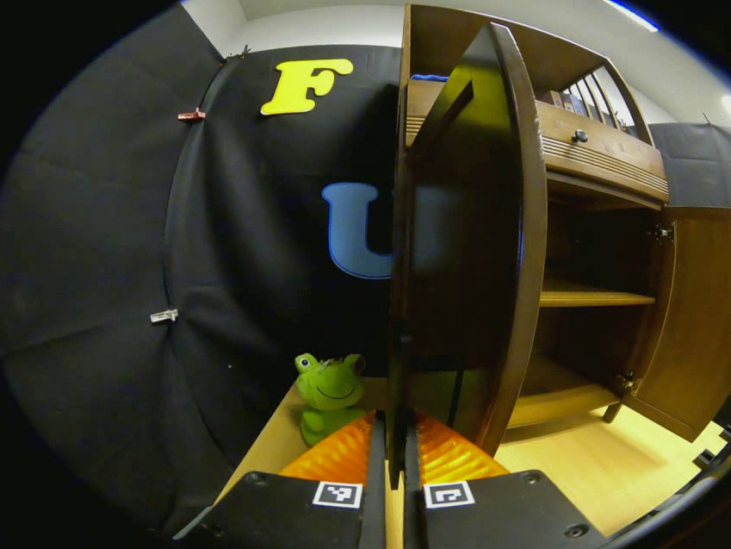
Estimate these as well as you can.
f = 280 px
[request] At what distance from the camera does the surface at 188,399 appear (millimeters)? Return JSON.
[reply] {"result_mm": 712}
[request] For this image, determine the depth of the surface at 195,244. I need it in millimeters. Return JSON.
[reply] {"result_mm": 731}
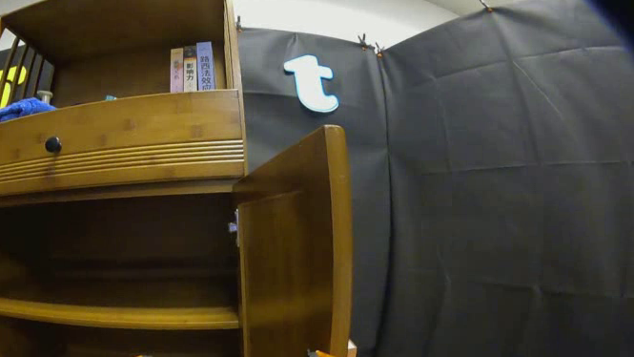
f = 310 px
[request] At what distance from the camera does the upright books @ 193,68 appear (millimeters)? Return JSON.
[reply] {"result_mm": 388}
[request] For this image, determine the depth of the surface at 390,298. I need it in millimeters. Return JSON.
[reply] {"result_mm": 773}
